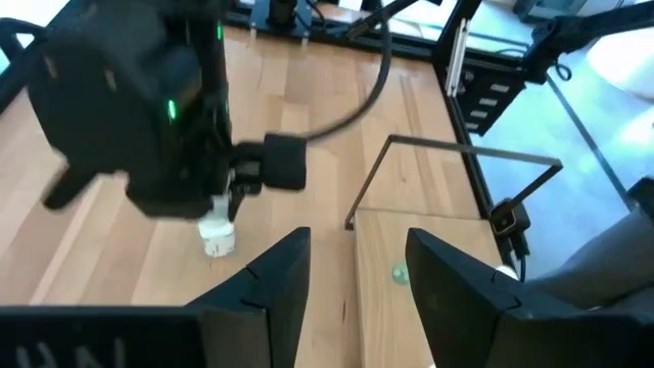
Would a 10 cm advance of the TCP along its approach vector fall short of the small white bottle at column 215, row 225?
Yes.
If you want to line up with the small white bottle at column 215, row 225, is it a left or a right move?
left
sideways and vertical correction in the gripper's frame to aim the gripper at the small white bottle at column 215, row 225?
Left by 13.3 cm / down by 10.3 cm.
